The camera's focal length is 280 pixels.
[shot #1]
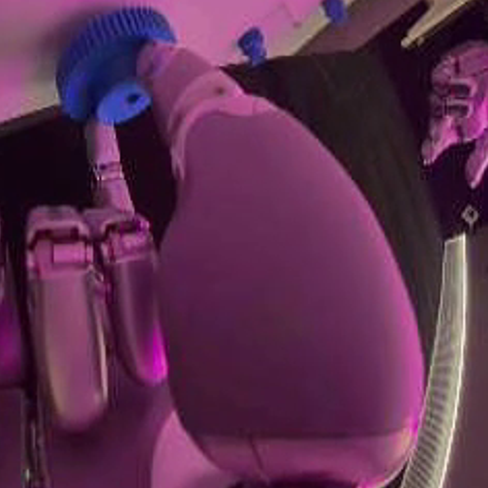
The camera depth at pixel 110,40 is 3.4 inches.
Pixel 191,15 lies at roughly 5.2 inches from the camera.
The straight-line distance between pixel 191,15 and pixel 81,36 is 2.8 inches.
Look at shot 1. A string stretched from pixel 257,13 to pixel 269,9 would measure 0.6 inches.
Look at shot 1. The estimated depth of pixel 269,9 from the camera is 7.2 inches.
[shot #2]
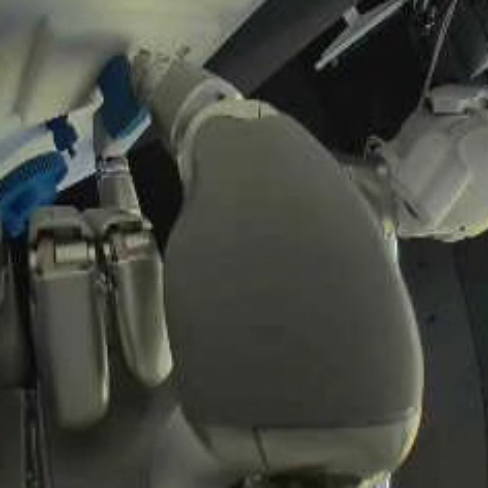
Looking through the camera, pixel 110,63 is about 4.0 inches away.
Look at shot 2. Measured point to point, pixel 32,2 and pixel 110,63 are 2.0 inches apart.
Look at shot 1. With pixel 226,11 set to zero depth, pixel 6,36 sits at -3.5 inches.
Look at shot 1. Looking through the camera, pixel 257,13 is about 7.0 inches away.
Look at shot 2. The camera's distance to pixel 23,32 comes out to 2.2 inches.
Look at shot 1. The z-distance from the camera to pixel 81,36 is 3.4 inches.
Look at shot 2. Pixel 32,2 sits 2.0 inches from the camera.
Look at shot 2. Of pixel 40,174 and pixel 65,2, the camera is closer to pixel 65,2.
